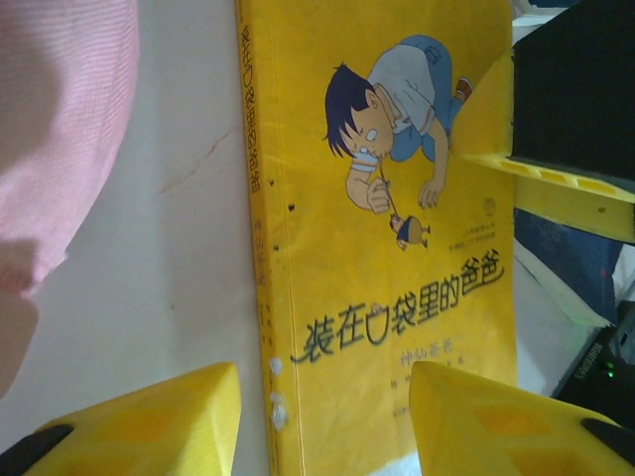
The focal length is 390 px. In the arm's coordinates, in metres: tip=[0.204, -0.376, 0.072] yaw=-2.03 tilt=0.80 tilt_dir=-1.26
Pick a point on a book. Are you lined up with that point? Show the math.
Book: at (382, 232)
Where the gripper would land if lowered straight down: (232, 346)
Error right in the picture ~ 0.059 m
Error up in the picture ~ 0.041 m
Picture right, in the arm's axes = (cos(yaw), sin(yaw)) = (cos(-2.03), sin(-2.03)) = (-0.443, -0.896)
Picture up, in the arm's axes = (-sin(yaw), cos(yaw)) = (0.896, -0.443)
Move = error right * picture right + error up * picture up = 0.059 * (-0.443, -0.896) + 0.041 * (0.896, -0.443) = (0.011, -0.071) m
Goal = tip + move = (0.204, -0.376) + (0.011, -0.071) = (0.215, -0.447) m
Distance to move = sqrt(0.011**2 + (-0.071)**2) = 0.072 m
Lined up (within 0.02 m)? 0.072 >= 0.02, so no
